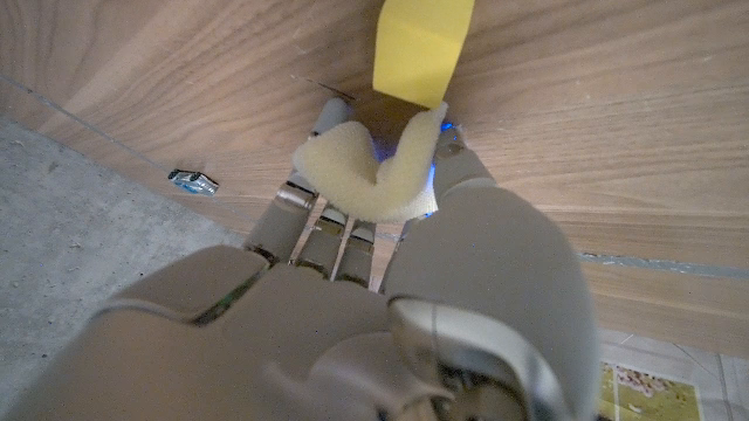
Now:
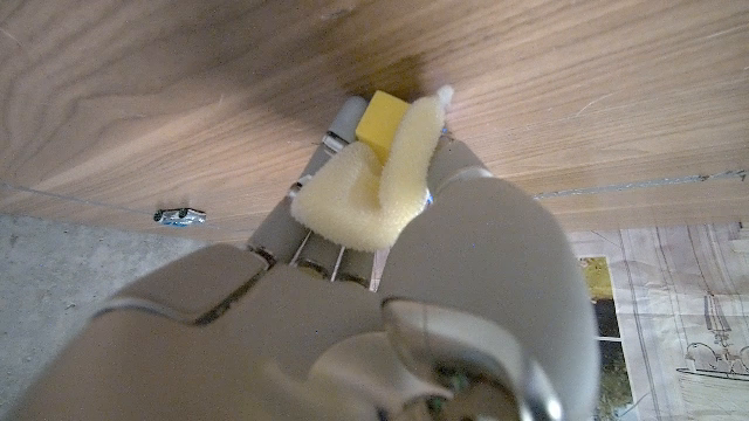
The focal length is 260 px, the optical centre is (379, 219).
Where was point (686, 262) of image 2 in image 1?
out of view
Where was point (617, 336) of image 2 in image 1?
out of view
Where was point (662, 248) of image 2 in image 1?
out of view
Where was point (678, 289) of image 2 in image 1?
out of view
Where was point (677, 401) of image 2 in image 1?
out of view
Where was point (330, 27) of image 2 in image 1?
out of view
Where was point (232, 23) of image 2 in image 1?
out of view
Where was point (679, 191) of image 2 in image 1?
out of view
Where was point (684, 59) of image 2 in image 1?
out of view
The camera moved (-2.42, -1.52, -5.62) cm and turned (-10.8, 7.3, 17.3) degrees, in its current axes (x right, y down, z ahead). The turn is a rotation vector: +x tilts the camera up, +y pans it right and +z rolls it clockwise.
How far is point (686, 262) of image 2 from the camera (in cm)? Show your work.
Same point in image 1: out of view, so can't triangulate
Depth by eye ≈ 41.4 cm
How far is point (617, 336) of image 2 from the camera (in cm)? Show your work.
Same point in image 1: out of view, so can't triangulate
Depth by eye ≈ 43.2 cm
